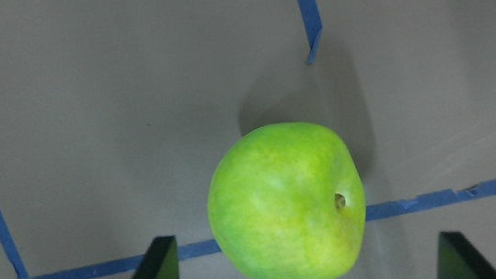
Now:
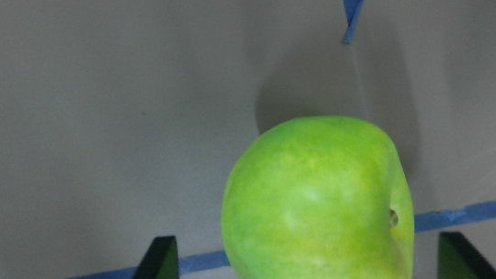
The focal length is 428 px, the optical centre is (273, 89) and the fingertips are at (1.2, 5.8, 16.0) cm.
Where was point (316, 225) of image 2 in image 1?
[274, 203]
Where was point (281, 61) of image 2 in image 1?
[258, 80]
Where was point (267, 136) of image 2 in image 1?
[242, 139]
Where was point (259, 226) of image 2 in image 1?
[233, 206]
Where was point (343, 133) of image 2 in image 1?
[298, 134]
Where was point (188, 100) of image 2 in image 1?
[184, 114]
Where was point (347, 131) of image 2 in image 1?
[301, 133]
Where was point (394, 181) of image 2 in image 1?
[342, 172]
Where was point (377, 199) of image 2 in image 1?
[322, 184]
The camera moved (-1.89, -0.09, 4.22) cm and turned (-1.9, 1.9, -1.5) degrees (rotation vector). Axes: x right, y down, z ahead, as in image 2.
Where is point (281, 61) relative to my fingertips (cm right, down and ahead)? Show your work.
Same point in image 1: (258, 80)
Lens distortion: small
Without the rotation = (258, 80) rotated by (1.9, -1.9, 1.5) degrees = (244, 65)
Disparity in x = 244 - 281 = -37 px
Pixels from centre = 244 - 273 = -29 px
Depth = (focal length * move right - pixels from centre * move ahead) / disparity = (428 * (-1.89) - (-29) * 4.22) / (-37) = (-808.92 - (-122.38)) / (-37) = -686.54 / (-37) = 18.6 cm
Right of the camera = (x - centre x) * depth / focal length = (281 - 273) * 18.6 / 428 = 0.3 cm
Down from the camera = (y - centre y) * depth / focal length = (61 - 89) * 18.6 / 428 = -1.2 cm
Offset = (right, down, depth) - fingertips = (0.3, -1.2, 18.6) - (1.2, 5.8, 16.0) = (-0.9, -7.0, 2.6) cm
Would the fingertips close on that exact spot? no
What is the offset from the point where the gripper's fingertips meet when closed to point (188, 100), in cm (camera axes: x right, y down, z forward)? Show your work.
Same point in image 1: (184, 114)
Lens distortion: small
Without the rotation = (184, 114) rotated by (1.9, -1.9, 1.5) degrees = (169, 97)
Disparity in x = 169 - 188 = -19 px
Pixels from centre = 169 - 273 = -104 px
Depth = (focal length * move right - pixels from centre * move ahead) / disparity = (428 * (-1.89) - (-104) * 4.22) / (-19) = (-808.92 - (-438.88)) / (-19) = -370.04 / (-19) = 19.5 cm
Right of the camera = (x - centre x) * depth / focal length = (188 - 273) * 19.5 / 428 = -3.9 cm
Down from the camera = (y - centre y) * depth / focal length = (100 - 89) * 19.5 / 428 = 0.5 cm
Offset = (right, down, depth) - fingertips = (-3.9, 0.5, 19.5) - (1.2, 5.8, 16.0) = (-5.1, -5.3, 3.5) cm
Would the fingertips close on that exact spot? no
